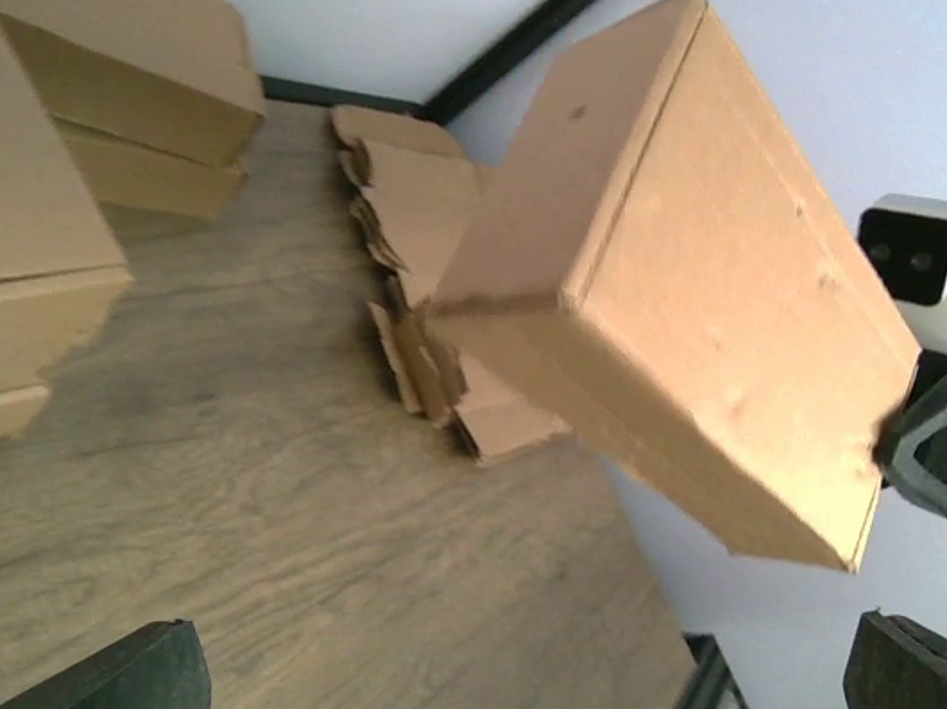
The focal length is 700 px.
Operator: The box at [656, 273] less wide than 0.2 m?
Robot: yes
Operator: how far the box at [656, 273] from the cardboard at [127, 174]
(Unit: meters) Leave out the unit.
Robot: 0.415
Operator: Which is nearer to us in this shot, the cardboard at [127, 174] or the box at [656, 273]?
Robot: box
